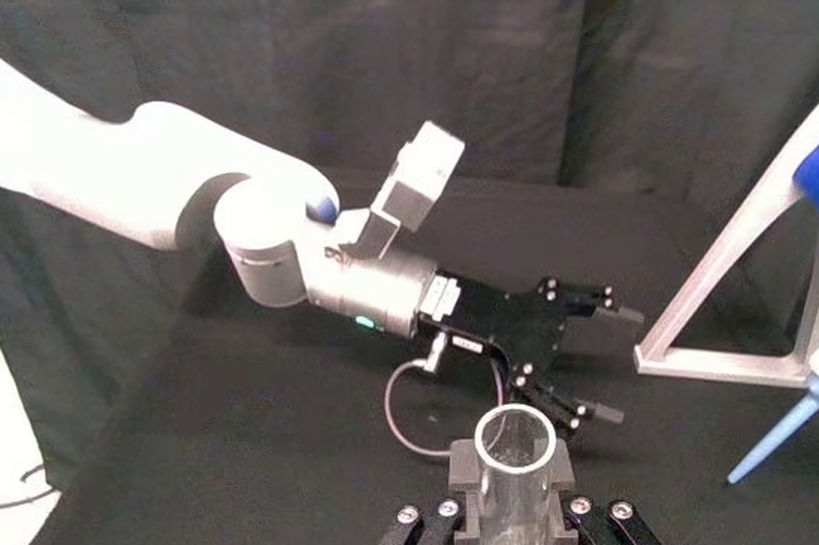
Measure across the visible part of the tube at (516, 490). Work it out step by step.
Real size ≈ 1.6 cm
Edge pixels: (480, 490), (549, 490)
Size in the image = 549 - 480 = 69 px
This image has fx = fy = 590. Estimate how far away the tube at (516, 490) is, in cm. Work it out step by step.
Distance from the camera = focal length · real size / size in the image = 590 · 1.6 / 69 = 13.7 cm
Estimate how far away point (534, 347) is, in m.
0.39
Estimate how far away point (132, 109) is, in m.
0.82
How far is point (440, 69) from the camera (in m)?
0.74
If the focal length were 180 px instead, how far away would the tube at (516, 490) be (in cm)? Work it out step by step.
Distance from the camera = focal length · real size / size in the image = 180 · 1.6 / 69 = 4.2 cm
